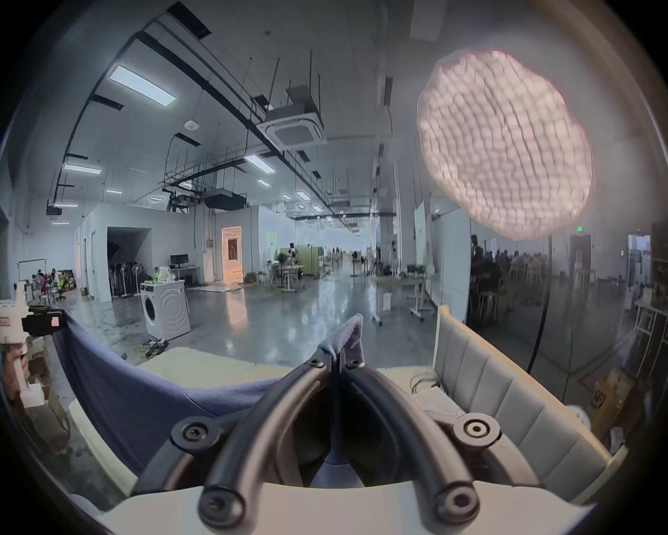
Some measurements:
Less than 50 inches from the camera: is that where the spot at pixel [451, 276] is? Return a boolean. False
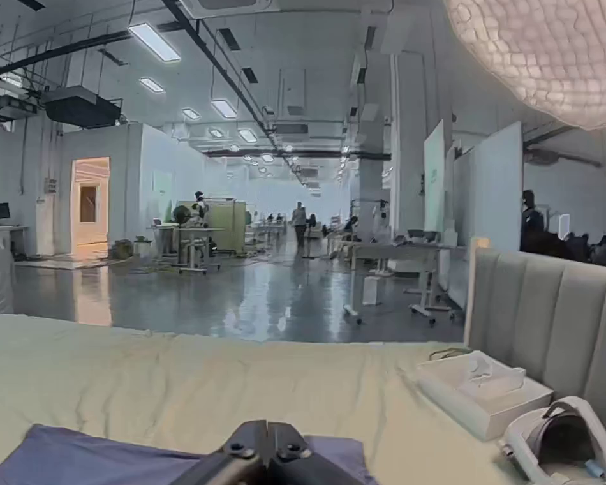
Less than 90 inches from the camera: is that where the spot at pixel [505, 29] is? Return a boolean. True
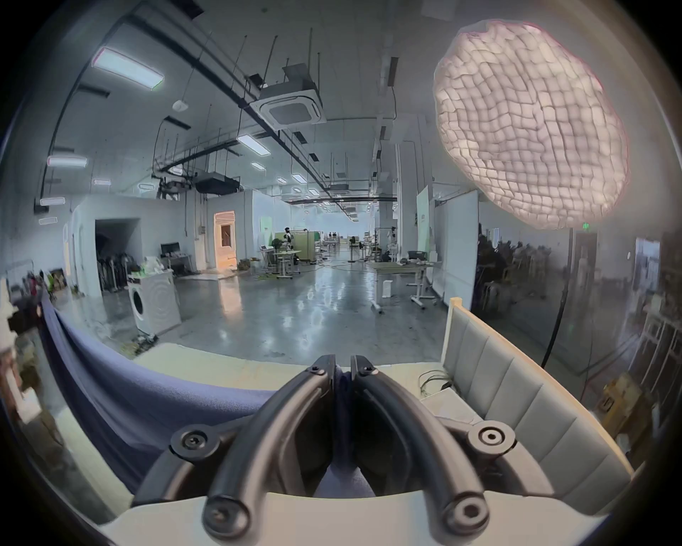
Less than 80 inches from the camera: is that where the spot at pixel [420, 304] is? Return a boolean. False
